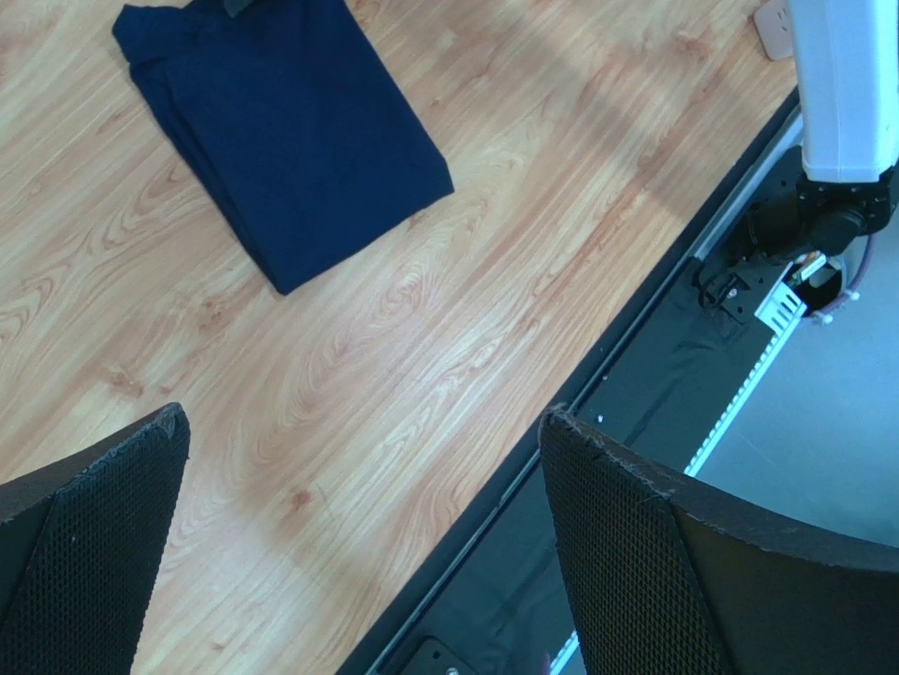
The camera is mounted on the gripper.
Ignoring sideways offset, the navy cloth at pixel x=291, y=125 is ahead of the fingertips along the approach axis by 40 cm.
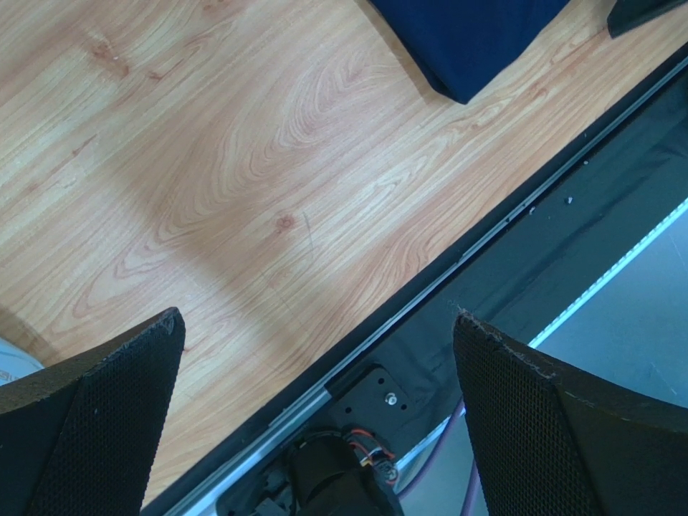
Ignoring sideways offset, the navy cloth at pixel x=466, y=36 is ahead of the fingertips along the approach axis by 30 cm.
